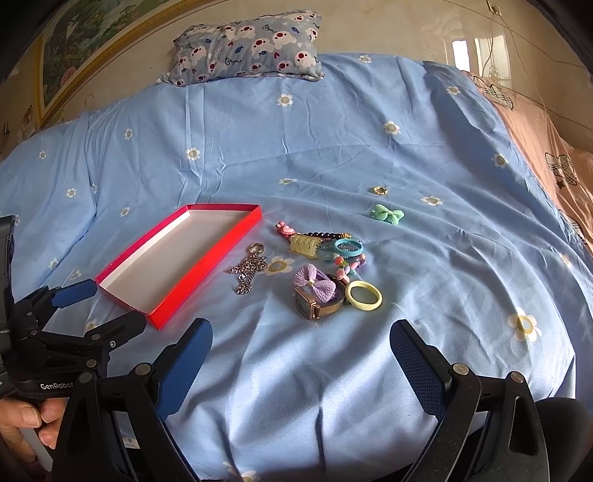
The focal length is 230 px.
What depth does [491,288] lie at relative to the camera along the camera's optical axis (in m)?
0.20

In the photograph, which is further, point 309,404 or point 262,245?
point 262,245

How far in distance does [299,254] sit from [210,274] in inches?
5.18

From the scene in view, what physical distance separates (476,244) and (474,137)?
419mm

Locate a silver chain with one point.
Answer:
[247, 271]

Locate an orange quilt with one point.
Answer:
(558,158)

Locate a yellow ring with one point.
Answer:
(364, 295)

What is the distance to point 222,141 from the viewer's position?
0.64 m

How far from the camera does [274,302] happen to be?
9.65 inches

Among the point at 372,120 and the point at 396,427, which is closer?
the point at 396,427

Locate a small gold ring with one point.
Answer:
[379, 190]

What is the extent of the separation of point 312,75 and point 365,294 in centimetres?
67.7

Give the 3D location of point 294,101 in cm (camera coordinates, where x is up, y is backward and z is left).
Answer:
(42.4, -61.5, 0.9)

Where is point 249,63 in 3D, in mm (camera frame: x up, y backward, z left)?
(569, -571, 149)

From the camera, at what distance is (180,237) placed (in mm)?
428

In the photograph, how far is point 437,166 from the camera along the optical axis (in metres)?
0.50

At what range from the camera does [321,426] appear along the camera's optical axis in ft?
0.44

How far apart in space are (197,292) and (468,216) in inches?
17.68

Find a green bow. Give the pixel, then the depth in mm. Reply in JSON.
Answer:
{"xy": [387, 214], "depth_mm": 331}

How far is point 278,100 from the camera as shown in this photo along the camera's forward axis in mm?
619

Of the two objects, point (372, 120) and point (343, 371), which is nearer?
point (343, 371)

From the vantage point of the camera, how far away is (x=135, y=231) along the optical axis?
0.51 metres

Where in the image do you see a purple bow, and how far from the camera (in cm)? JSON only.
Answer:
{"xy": [314, 280], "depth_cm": 24.0}
